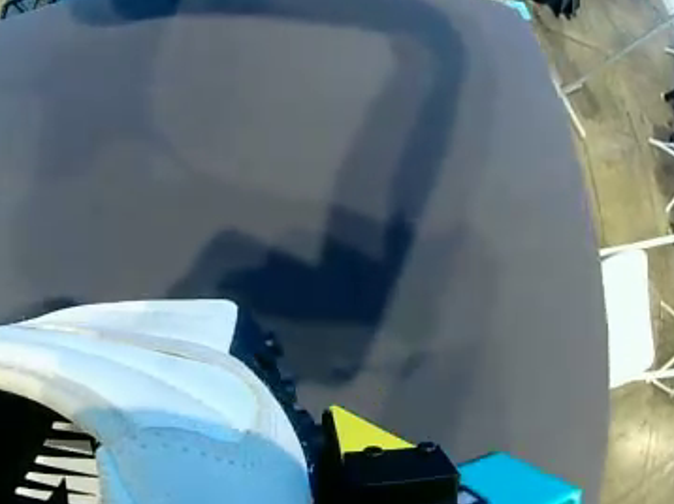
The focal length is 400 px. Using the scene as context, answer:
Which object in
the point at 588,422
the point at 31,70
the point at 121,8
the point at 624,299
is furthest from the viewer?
the point at 624,299

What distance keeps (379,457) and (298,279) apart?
30.6 cm

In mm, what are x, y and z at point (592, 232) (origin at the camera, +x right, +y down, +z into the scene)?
(380, -30, 503)

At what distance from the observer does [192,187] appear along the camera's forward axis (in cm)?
37.4

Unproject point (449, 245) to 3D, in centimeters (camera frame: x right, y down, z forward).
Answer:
(12.6, -0.7, 43.4)

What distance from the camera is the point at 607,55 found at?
1.814 metres

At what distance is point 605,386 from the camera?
477 millimetres

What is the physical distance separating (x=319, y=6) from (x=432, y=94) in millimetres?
184

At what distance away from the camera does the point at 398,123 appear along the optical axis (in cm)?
44.1

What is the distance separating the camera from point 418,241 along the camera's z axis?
0.425 metres

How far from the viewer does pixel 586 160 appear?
61.84 inches

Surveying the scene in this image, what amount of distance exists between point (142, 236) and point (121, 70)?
0.201m

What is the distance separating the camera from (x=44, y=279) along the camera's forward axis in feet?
1.055

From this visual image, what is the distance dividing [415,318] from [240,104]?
0.295 m

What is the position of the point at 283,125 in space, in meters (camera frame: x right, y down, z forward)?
(-0.055, -0.136, 0.407)

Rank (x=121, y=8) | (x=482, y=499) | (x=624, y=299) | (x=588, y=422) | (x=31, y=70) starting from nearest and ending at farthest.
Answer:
(x=482, y=499)
(x=31, y=70)
(x=121, y=8)
(x=588, y=422)
(x=624, y=299)

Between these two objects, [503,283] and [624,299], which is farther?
[624,299]

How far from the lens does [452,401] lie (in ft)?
1.340

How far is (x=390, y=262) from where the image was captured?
0.413 meters

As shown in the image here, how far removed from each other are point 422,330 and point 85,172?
393 mm

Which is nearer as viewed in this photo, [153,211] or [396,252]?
[153,211]

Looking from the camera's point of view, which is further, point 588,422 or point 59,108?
point 588,422

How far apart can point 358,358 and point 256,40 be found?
37.4cm
